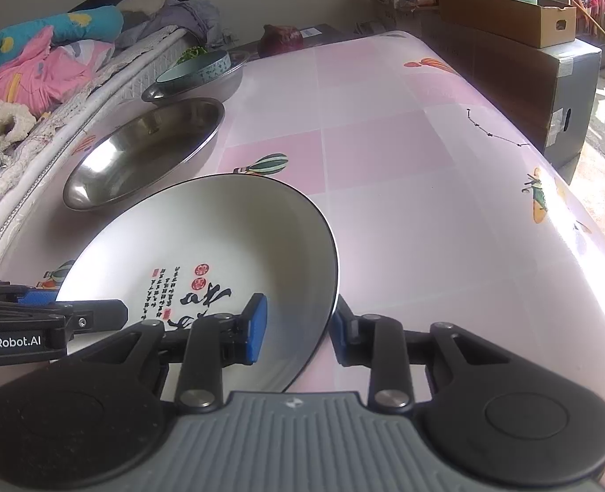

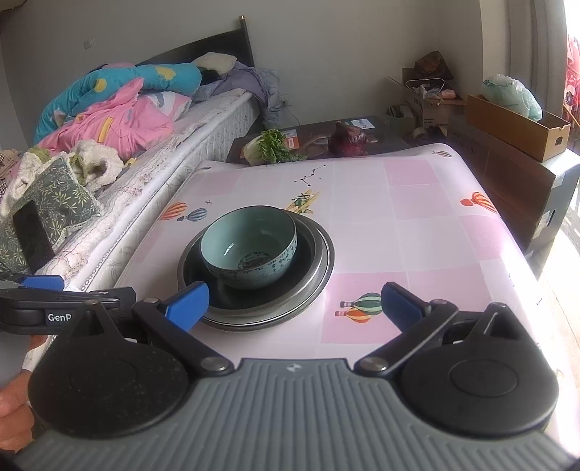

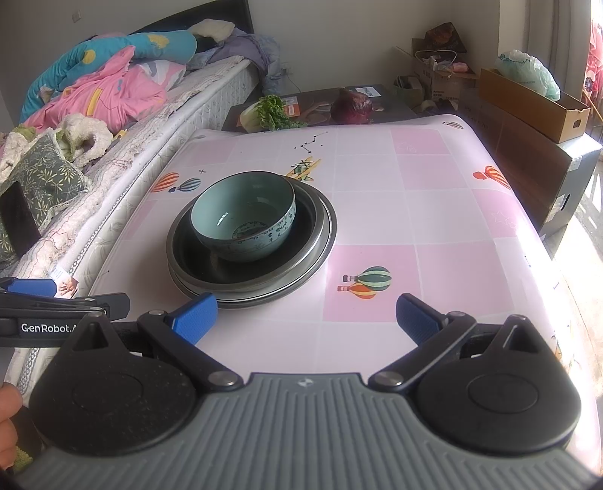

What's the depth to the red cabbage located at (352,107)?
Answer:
59.4 cm
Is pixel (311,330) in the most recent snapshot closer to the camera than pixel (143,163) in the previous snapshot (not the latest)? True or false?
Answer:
true
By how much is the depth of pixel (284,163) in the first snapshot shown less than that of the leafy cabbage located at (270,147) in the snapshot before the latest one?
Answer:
38.0 cm
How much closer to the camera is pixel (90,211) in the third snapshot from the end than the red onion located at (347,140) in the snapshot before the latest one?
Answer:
39.1 cm
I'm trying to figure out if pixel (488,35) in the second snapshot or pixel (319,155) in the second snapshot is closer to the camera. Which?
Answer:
pixel (319,155) in the second snapshot
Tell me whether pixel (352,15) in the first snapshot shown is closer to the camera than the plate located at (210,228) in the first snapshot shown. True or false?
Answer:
false
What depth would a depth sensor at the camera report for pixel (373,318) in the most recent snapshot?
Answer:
25.2 cm
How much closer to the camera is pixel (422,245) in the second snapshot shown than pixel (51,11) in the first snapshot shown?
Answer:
88.7 cm
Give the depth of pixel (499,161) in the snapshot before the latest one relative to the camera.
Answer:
75.0 cm
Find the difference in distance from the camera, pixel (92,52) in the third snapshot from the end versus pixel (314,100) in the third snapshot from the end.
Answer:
52.3 cm
